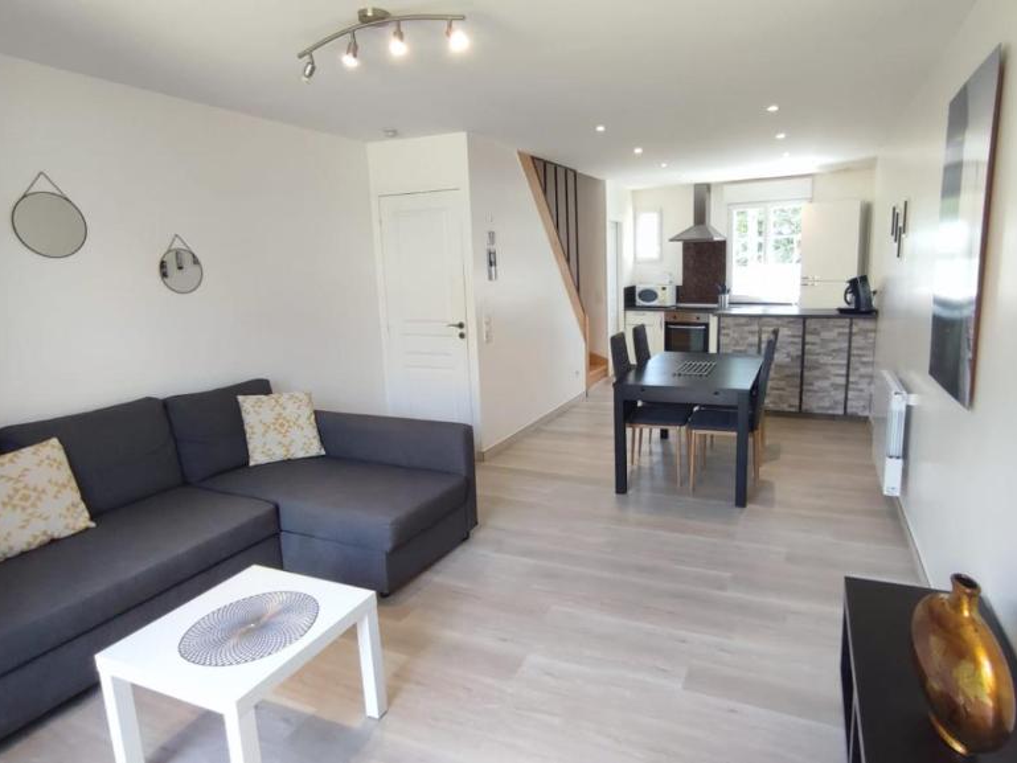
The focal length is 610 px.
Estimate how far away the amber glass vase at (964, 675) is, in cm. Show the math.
Edge pixels: (951, 574), (994, 750)
True size ≈ 36.2 cm
Size in pixels = sqrt((994 - 951)^2 + (750 - 574)^2) = 181 px
Distance from the camera = focal length * true size / size in pixels = 610 * 36.2 / 181 = 122.0 cm
